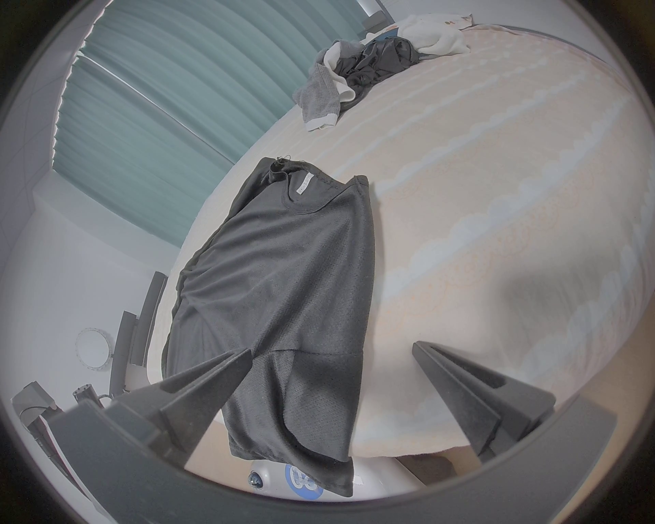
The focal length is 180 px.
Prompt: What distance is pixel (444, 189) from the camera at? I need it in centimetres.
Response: 10.5

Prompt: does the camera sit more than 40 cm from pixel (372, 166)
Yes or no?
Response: No.

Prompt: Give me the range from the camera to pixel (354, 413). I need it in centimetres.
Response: 8.1

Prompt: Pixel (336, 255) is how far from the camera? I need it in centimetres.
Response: 13.4

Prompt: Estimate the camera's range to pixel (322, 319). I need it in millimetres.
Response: 116

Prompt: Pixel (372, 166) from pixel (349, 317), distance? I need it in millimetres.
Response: 146

